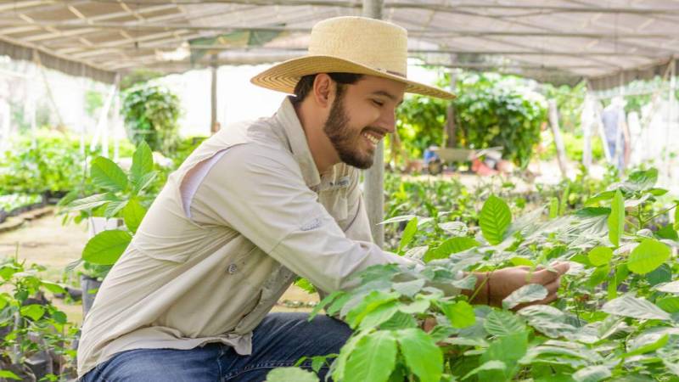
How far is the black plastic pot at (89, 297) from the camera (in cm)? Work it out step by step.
Edges: (99, 280), (83, 317)
Real size ≈ 15.1 cm
Apparent size = sqrt((99 - 83)^2 + (317 - 280)^2) = 40 px
Focal length ≈ 850 px
Distance from the camera = focal length * real size / apparent size = 850 * 15.1 / 40 = 320.9 cm
